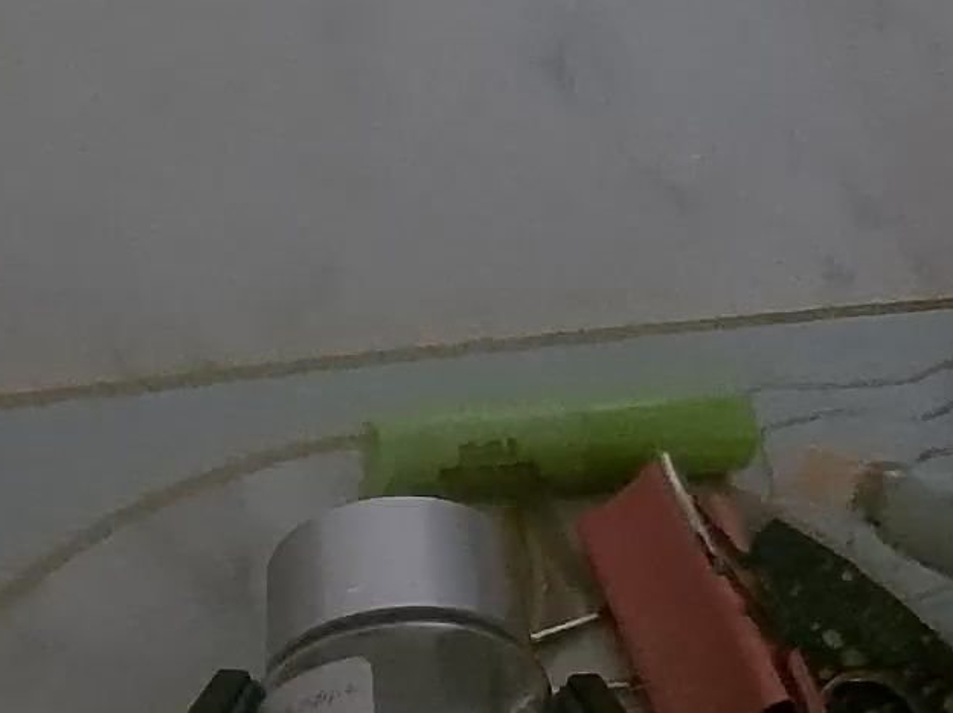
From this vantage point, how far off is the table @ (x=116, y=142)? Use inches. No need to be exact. 10 inches
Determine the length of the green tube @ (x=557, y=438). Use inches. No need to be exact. 3 inches
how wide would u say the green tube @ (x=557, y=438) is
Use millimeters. 17 millimeters
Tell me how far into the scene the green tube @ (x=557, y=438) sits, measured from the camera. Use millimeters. 210 millimeters
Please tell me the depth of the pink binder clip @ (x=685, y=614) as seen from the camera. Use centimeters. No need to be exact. 19 centimeters
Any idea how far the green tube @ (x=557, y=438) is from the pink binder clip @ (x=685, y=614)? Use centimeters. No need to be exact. 4 centimeters
